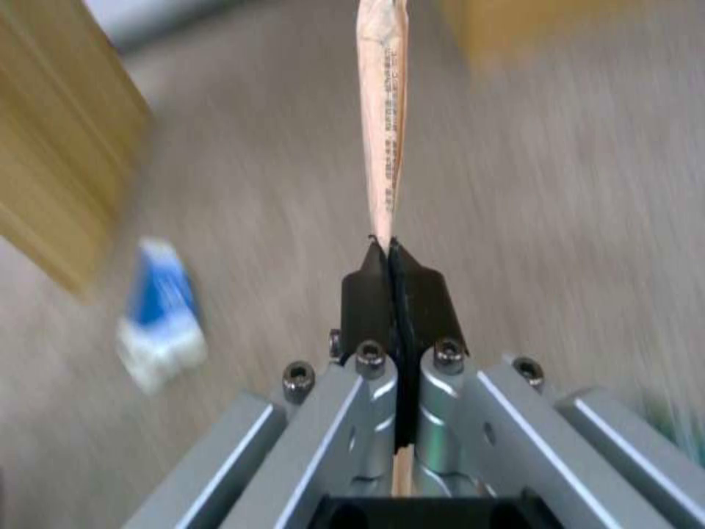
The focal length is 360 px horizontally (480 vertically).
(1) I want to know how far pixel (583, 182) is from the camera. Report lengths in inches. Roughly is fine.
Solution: The distance between the lens and pixel (583, 182) is 15 inches.
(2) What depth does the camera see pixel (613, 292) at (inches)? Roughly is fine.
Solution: The z-distance from the camera to pixel (613, 292) is 13 inches.
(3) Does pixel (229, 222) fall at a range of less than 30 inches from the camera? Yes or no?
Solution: Yes
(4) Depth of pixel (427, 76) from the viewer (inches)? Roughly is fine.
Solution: By my estimate, pixel (427, 76) is 21 inches from the camera.
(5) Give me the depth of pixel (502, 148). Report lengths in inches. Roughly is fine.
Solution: In camera coordinates, pixel (502, 148) has a depth of 17 inches.
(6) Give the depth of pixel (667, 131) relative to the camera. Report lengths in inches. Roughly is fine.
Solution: Pixel (667, 131) lies at roughly 15 inches from the camera.
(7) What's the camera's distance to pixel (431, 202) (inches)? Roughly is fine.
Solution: Pixel (431, 202) appears at a camera distance of 17 inches.
